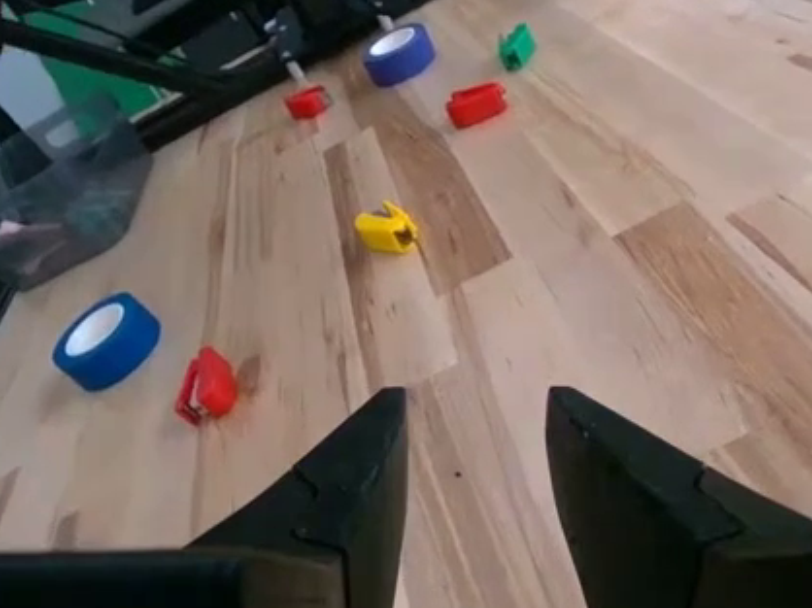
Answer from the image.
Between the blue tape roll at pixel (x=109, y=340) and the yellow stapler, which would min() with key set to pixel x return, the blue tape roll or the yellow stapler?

The blue tape roll.

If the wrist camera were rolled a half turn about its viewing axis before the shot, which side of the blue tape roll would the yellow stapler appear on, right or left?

Left.

